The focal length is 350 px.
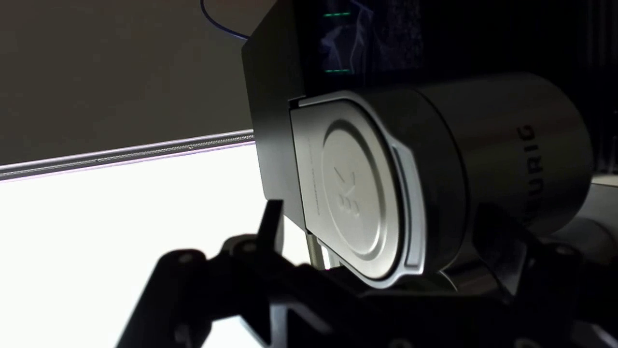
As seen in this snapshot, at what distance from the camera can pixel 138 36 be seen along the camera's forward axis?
31.23 inches

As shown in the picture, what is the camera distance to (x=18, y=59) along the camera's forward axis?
2.385 ft

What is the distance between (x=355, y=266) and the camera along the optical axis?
22.5 centimetres

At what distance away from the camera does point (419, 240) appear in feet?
0.55

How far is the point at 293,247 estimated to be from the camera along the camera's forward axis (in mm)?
985

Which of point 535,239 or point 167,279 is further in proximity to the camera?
point 535,239

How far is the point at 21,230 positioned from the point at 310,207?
80.5cm

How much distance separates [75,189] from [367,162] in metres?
0.84

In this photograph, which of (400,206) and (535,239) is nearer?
(535,239)

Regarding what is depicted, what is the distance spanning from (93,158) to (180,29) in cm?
35.5

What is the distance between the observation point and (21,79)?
730 mm

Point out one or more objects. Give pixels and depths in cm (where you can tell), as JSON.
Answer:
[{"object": "bright window", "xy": [97, 241]}, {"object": "pale strip", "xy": [412, 208], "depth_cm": 16.8}]

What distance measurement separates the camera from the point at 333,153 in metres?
0.22

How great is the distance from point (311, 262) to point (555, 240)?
0.70 meters

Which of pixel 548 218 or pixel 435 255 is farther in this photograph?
pixel 548 218

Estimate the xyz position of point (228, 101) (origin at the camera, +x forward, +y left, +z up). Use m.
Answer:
(0.860, 0.203, 0.179)

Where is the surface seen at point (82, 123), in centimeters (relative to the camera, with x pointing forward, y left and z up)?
(76.8, 49.7, 11.3)

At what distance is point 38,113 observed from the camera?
743 millimetres
